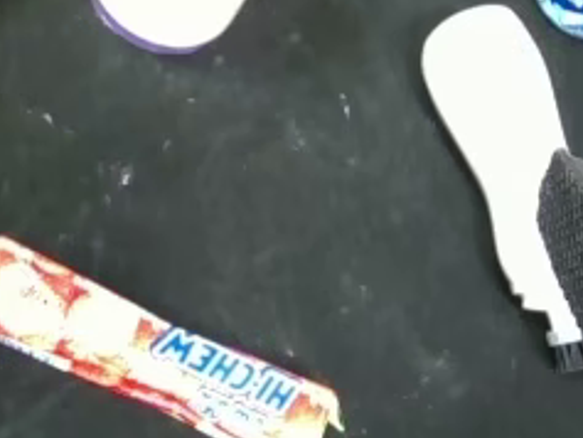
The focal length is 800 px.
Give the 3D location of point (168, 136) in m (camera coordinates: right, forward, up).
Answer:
(-0.047, 0.299, 0.031)

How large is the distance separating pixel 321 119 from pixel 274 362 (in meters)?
0.103

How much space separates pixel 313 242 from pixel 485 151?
8.2 cm

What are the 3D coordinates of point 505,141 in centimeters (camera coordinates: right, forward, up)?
(8.4, 33.2, 3.1)

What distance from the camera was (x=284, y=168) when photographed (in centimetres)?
31.4

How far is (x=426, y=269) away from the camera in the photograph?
1.058 feet

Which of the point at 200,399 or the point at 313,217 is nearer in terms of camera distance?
the point at 200,399

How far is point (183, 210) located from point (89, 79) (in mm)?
62

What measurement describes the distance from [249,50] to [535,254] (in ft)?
0.454

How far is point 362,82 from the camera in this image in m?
0.342

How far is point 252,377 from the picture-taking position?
259 millimetres

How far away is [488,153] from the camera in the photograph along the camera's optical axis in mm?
333

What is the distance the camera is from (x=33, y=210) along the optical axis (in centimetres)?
27.0

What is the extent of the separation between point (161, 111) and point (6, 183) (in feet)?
0.216

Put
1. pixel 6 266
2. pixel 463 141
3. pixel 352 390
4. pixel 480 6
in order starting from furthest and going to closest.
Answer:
pixel 480 6 → pixel 463 141 → pixel 352 390 → pixel 6 266

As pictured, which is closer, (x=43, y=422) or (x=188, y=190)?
(x=43, y=422)

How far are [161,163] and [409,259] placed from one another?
104 millimetres

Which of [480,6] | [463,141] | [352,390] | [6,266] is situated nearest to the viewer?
[6,266]

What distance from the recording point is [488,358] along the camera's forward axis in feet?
1.047

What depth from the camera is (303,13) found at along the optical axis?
13.50 inches

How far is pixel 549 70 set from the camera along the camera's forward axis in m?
0.386

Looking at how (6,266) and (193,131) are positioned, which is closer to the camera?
(6,266)

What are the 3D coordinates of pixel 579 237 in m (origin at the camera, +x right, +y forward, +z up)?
(0.039, 0.115, -0.003)
